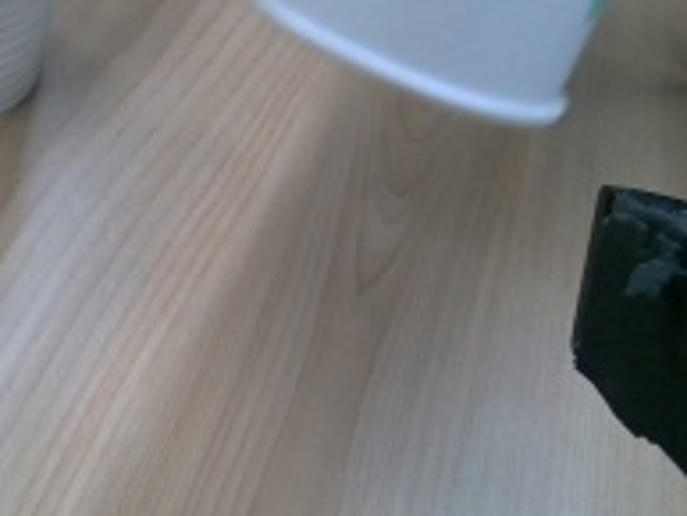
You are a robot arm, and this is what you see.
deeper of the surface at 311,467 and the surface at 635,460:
surface at 635,460
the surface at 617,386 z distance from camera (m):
0.103
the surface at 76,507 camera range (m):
0.184
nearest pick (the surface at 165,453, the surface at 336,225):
surface at 165,453
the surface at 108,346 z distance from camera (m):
0.209
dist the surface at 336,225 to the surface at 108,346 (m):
0.092
